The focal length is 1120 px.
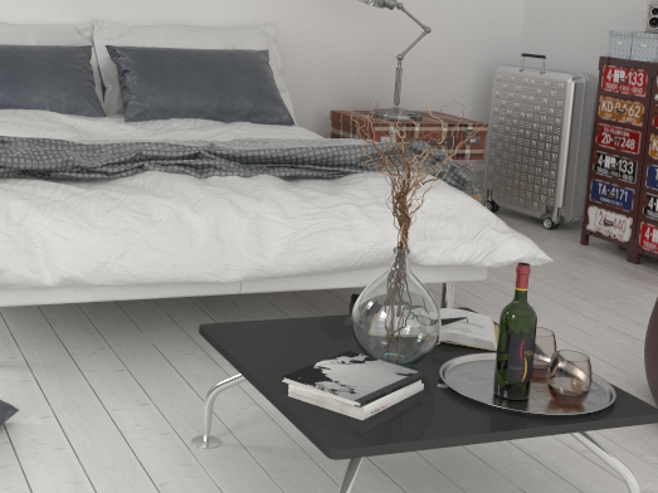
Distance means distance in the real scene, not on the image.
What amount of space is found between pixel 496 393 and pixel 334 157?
1678mm

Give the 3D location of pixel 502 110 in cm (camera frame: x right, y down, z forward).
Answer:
(95, -75, 615)

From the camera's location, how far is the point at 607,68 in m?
5.43

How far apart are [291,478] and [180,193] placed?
1.13 m

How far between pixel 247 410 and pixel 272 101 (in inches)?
91.0

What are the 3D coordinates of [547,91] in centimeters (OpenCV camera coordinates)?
(114, -81, 587)

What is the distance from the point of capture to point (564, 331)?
4.19 meters

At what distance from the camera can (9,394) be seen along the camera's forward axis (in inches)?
125

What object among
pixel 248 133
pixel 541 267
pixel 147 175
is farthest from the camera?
pixel 541 267

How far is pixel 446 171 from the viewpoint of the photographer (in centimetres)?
420

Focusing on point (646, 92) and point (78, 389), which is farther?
point (646, 92)

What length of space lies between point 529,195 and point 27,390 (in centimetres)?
350

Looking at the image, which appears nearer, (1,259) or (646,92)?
(1,259)

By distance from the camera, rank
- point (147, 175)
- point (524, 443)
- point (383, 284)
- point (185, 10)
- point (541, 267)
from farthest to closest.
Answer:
point (185, 10) → point (541, 267) → point (147, 175) → point (524, 443) → point (383, 284)

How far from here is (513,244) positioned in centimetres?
383

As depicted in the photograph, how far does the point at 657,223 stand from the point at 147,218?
271 centimetres

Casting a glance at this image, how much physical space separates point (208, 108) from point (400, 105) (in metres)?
1.56

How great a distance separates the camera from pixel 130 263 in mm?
3320

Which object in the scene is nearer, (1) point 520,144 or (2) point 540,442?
(2) point 540,442

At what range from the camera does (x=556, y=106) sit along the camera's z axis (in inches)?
230

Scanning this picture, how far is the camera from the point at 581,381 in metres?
2.51

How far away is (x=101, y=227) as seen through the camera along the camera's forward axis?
332 centimetres

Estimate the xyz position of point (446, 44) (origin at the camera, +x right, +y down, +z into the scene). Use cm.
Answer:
(66, -114, 632)
